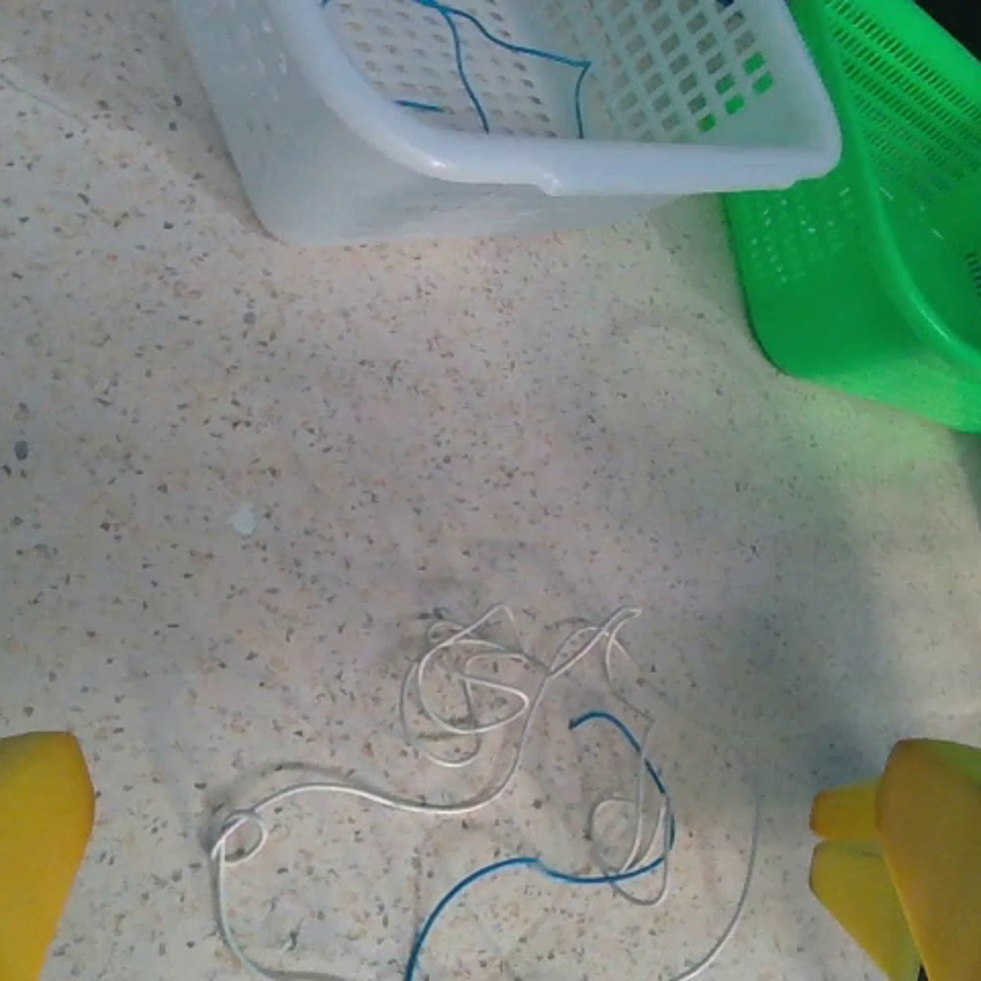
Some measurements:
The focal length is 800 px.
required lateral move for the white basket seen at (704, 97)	right
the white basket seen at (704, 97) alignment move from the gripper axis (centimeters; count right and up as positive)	[9.9, 6.9]
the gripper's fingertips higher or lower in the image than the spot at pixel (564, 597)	lower
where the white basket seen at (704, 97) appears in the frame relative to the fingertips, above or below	above
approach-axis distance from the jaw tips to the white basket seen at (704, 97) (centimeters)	33.5
